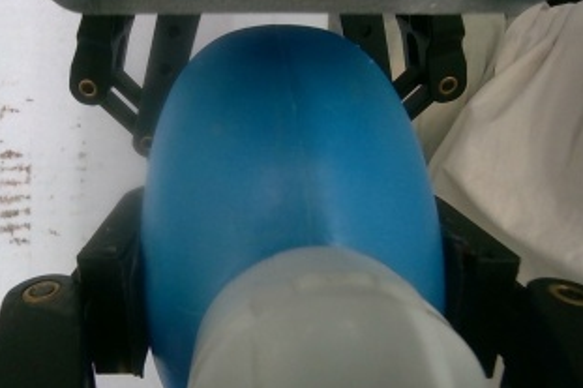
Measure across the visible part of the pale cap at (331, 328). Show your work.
Real size ≈ 3.4 cm
Edges: (201, 328), (450, 328)
Size in pixels = 450 − 201 = 249 px
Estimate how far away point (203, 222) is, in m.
0.07
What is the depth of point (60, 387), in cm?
5.1
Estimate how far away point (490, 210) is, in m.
0.38
